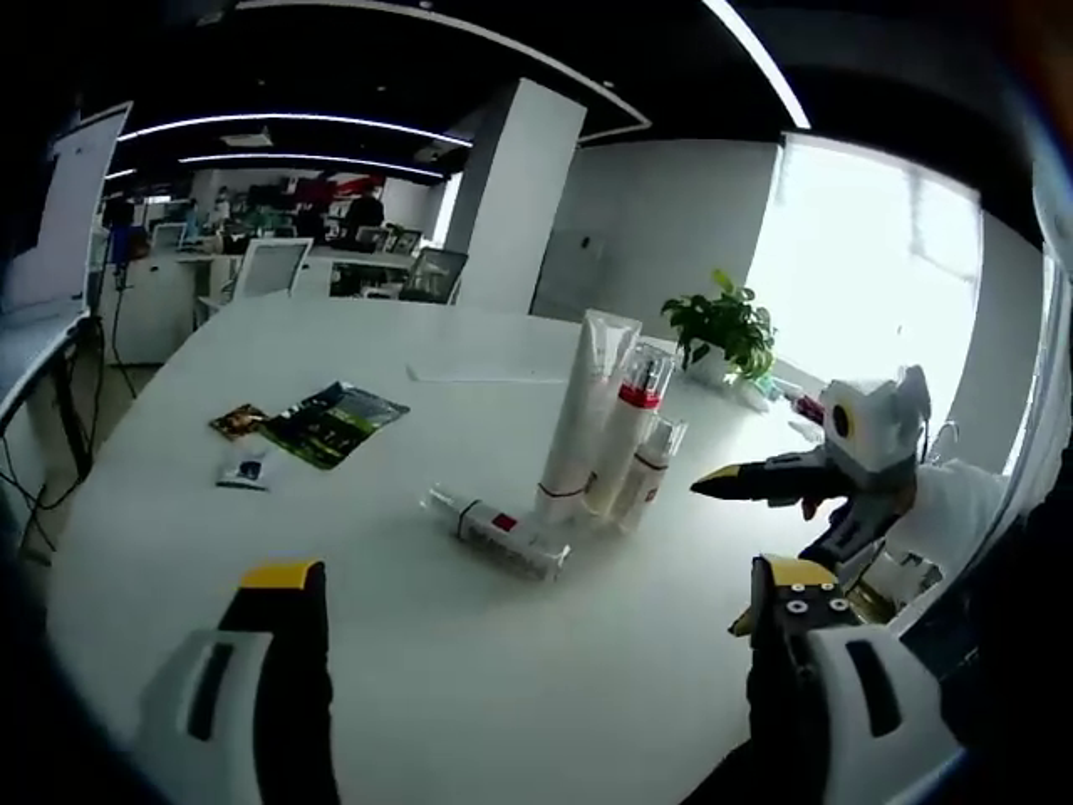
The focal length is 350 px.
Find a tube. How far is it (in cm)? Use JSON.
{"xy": [609, 336], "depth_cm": 25.0}
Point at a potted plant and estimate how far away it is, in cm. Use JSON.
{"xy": [725, 322], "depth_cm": 94.3}
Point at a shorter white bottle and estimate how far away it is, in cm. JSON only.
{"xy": [654, 457], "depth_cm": 27.9}
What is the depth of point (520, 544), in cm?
24.0
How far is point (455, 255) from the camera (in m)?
2.070
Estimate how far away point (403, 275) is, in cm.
299.2
